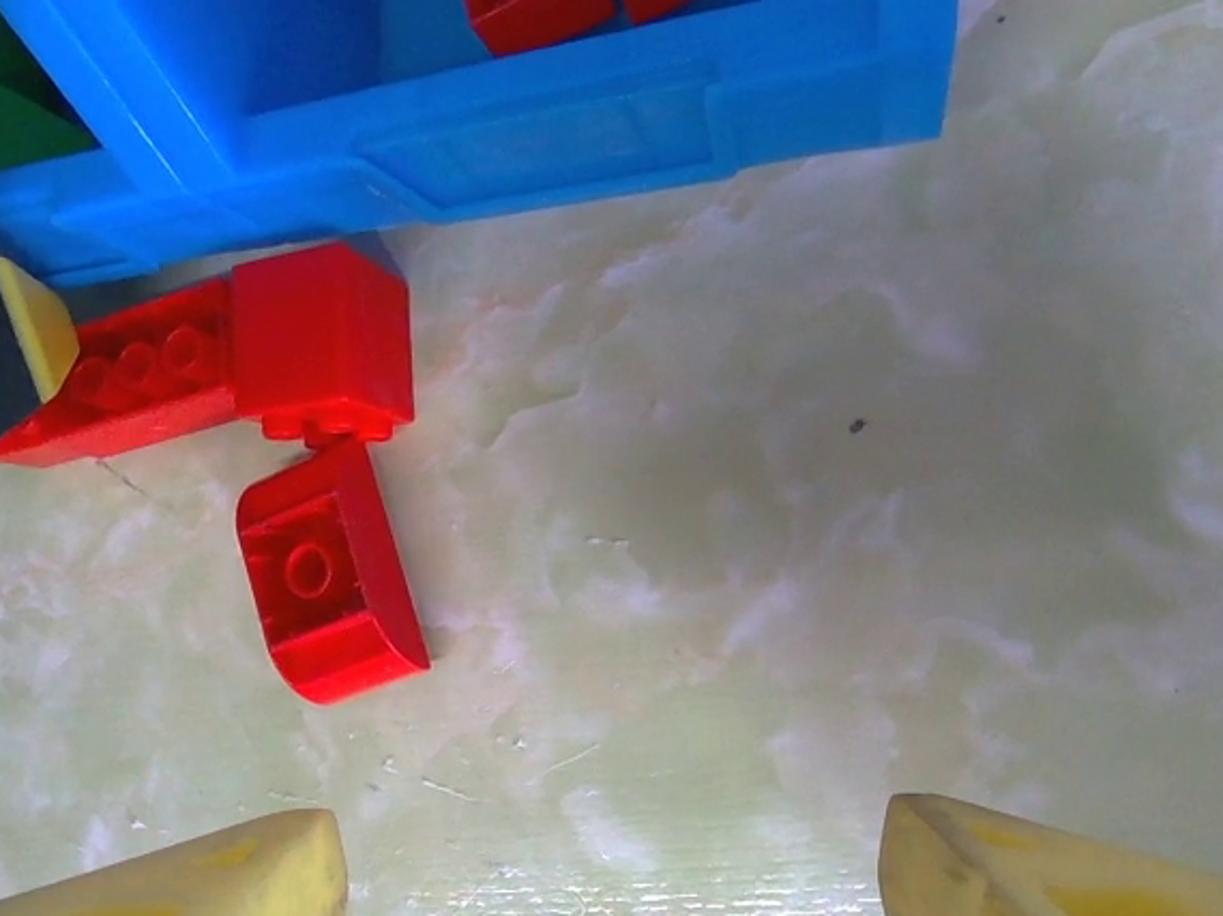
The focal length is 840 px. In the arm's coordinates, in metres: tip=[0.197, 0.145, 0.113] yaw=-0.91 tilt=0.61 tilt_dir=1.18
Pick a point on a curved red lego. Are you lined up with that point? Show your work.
Curved red lego: pixel (333, 591)
Where the gripper would land if lowered vertically: (759, 711)
Gap right in the image ≈ -0.096 m
Gap up in the image ≈ 0.031 m
Image right, in the arm's axes = (cos(yaw), sin(yaw)) = (cos(-0.91), sin(-0.91)) = (0.614, -0.790)
Image up, in the arm's axes = (-sin(yaw), cos(yaw)) = (0.790, 0.614)
Move = gap right × image right + gap up × image up = -0.096 × (0.614, -0.790) + 0.031 × (0.790, 0.614) = (-0.034, 0.095) m
Target = tip + move = (0.197, 0.145) + (-0.034, 0.095) = (0.163, 0.240) m
Length of the move = √((-0.034)² + 0.095²) = 0.101 m
Lined up (within 0.02 m)? 0.101 ≥ 0.02, so no
